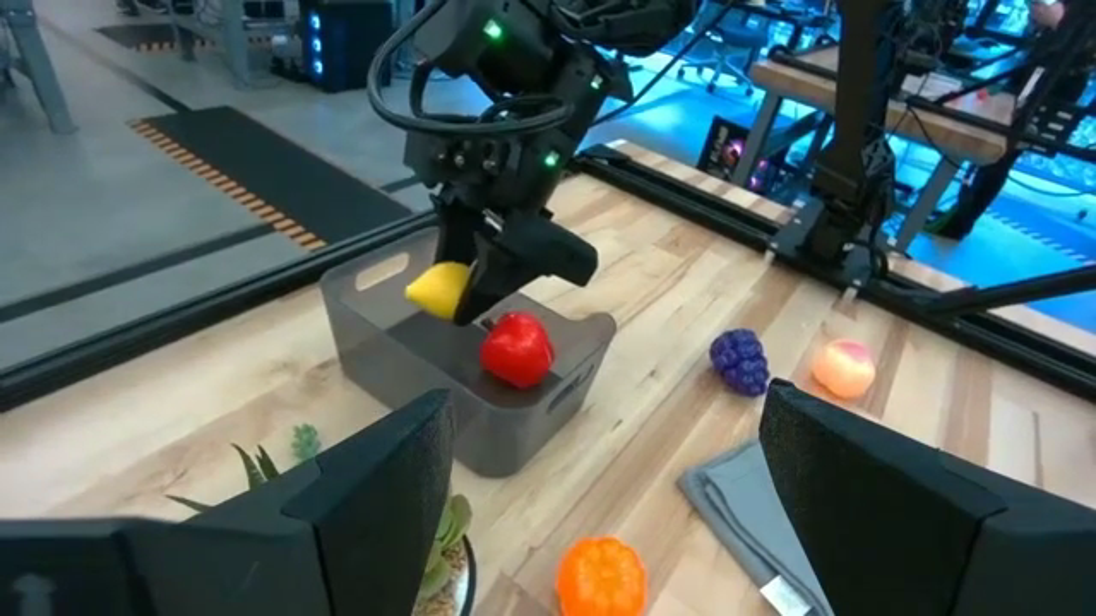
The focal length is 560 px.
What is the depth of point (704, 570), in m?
0.362
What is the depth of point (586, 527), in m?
0.372
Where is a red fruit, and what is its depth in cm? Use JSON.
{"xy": [516, 351], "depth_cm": 43.0}
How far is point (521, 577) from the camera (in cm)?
33.8
